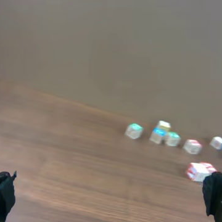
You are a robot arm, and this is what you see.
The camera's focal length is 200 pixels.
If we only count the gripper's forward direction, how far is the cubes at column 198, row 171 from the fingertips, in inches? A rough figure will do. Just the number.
11

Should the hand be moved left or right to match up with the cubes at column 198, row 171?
right

